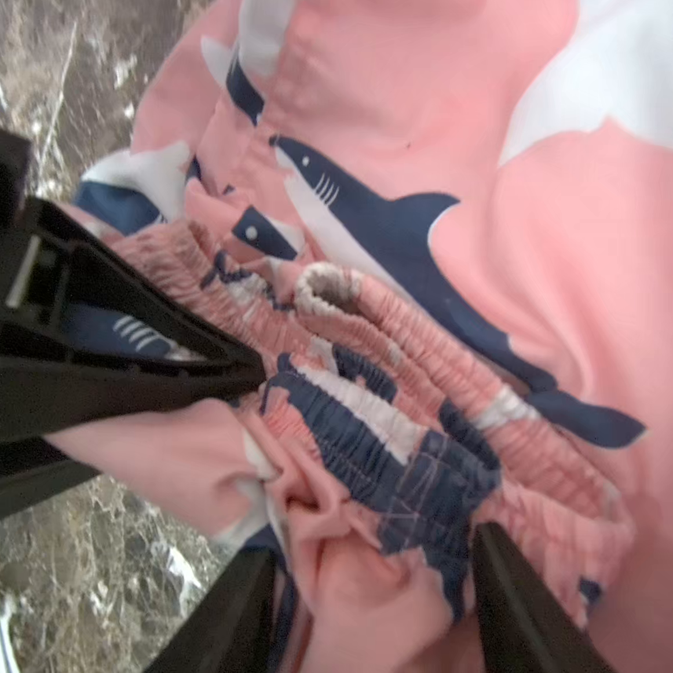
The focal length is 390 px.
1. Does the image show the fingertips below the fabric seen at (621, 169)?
yes
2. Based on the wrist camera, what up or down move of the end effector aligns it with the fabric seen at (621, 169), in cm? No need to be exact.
8 cm up
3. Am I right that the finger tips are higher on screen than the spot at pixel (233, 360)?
no
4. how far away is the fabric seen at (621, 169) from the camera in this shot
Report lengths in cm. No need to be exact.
11 cm
